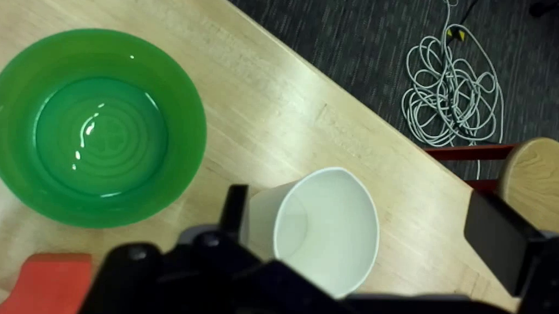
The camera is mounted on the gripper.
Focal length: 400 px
Q1. Tell me the distance between the camera and the green bowl at pixel (95, 128).
A: 13.6 centimeters
B: 28.0 centimeters
A1. B

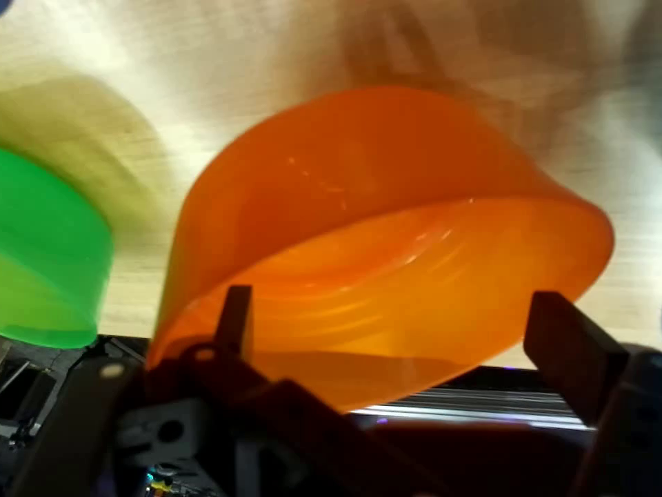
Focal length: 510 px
Q2. Tell me the distance between the camera and the spot at pixel (285, 107).
A: 15.9 centimeters
B: 9.6 centimeters
A2. A

